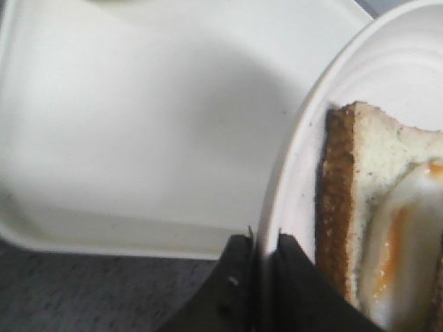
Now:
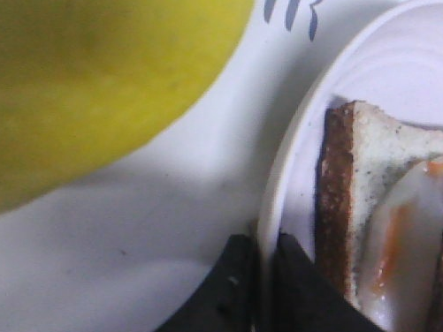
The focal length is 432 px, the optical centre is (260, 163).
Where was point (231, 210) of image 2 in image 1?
[182, 64]
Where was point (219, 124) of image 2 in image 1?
[177, 23]
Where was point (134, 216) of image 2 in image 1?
[138, 46]
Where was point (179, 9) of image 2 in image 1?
out of view
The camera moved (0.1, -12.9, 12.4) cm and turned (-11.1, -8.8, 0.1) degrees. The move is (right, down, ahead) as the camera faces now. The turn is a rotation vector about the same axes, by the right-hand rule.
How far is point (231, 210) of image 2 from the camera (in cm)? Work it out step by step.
Match in image 1: (182, 64)
Lens distortion: small
Corrected for the turn = (182, 64) rotated by (11.1, 8.8, -0.1) degrees = (246, -27)
Shift in y = -27 - 210 = -237 px
Pixels from centre = -27 - 163 = -190 px
Depth = (focal length * move down - pixels from centre * move ahead) / shift = (432 * (-12.9) - (-190) * 12.4) / (-237) = (-5572.8 - (-2356)) / (-237) = -3216.8 / (-237) = 13.6 cm
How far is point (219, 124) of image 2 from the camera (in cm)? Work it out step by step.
Match in image 1: (177, 23)
Lens distortion: small
Corrected for the turn = (177, 23) rotated by (11.1, 8.8, -0.1) degrees = (240, -73)
Shift in y = -73 - 124 = -197 px
Pixels from centre = -73 - 163 = -236 px
Depth = (focal length * move down - pixels from centre * move ahead) / shift = (432 * (-12.9) - (-236) * 12.4) / (-197) = (-5572.8 - (-2926.4)) / (-197) = -2646.4 / (-197) = 13.4 cm
